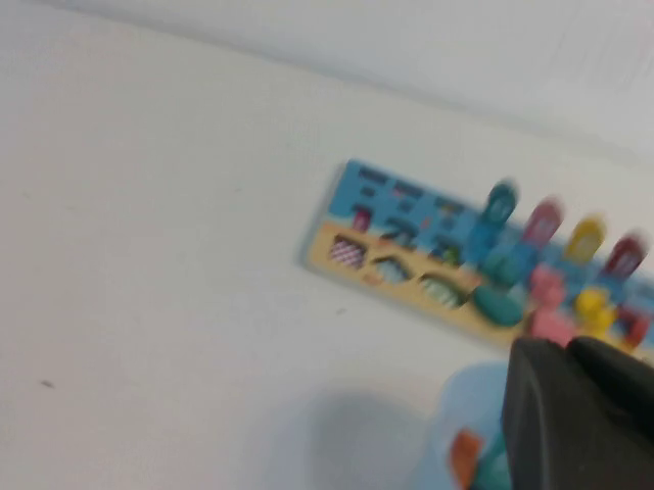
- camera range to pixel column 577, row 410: 3.2 inches
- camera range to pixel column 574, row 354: 4.1 inches
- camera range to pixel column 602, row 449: 2.8 inches
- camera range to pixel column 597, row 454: 2.7 inches
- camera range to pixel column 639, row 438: 2.9 inches
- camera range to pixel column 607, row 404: 3.4 inches
